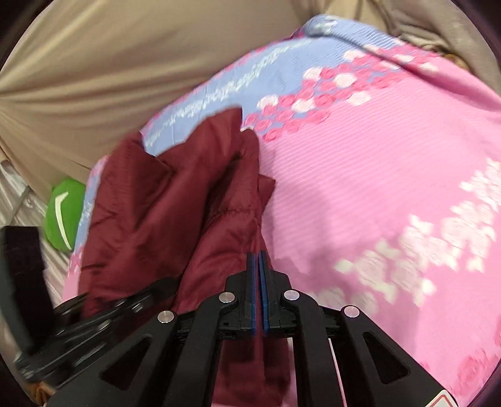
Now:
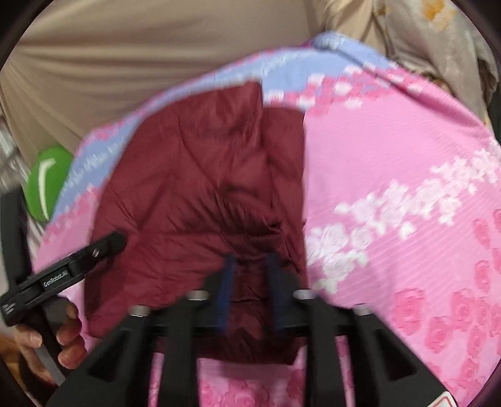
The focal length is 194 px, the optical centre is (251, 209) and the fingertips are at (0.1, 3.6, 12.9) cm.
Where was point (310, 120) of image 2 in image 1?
[310, 130]
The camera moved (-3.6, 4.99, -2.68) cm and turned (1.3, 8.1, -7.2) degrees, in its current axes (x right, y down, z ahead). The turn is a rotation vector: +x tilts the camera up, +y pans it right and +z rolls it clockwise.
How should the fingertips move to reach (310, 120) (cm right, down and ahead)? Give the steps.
Same point in image 1: (310, 130)
Lens distortion: too large to triangulate
Estimated depth ≈ 27.8 cm
Right of the camera ≈ 9.6 cm
Down from the camera ≈ -14.4 cm
From the fingertips = (right, down, depth) − fingertips = (9.6, -14.4, 27.8) − (0.1, 3.6, 12.9) = (9.5, -18.0, 14.9) cm
Between the fingers? no
